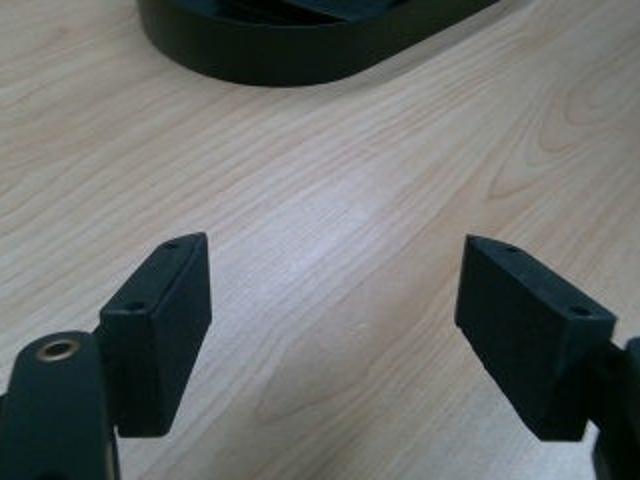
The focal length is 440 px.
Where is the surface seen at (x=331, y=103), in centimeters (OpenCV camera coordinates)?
(0.5, -6.6, 21.1)

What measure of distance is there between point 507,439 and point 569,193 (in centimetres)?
11.4

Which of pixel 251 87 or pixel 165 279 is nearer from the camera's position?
pixel 165 279

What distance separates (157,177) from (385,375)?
114 millimetres

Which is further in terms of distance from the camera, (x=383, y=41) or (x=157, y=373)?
(x=383, y=41)

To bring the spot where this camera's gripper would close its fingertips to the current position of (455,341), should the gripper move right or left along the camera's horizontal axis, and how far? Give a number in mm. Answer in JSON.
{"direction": "right", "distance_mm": 41}

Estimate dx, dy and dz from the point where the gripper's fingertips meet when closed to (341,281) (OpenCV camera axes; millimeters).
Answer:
(4, 7, 38)

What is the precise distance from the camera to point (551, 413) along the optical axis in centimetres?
7.4

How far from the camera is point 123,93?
0.652 feet

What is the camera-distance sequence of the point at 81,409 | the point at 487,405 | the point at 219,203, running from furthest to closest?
the point at 219,203
the point at 487,405
the point at 81,409

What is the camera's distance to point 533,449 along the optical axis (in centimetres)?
12.6

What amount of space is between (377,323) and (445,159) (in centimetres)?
8.9

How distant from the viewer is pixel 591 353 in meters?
0.070

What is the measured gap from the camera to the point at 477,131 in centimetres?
21.0

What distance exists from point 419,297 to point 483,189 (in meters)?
0.065

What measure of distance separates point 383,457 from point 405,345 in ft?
0.113

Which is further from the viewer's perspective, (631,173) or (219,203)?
(631,173)

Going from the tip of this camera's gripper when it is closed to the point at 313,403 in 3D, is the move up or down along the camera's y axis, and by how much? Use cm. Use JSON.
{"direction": "down", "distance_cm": 4.0}

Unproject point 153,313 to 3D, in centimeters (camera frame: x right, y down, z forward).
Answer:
(-2.6, 1.2, 6.7)

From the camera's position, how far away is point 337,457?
0.387 feet

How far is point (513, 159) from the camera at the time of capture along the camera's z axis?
200 millimetres

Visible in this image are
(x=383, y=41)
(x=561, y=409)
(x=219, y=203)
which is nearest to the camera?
(x=561, y=409)

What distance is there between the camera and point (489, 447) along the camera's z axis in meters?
0.125

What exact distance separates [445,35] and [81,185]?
0.218 m

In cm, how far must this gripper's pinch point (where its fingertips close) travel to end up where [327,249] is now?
4.5

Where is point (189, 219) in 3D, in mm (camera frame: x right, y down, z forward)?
(-49, -8, 160)

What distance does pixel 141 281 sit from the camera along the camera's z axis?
0.249ft
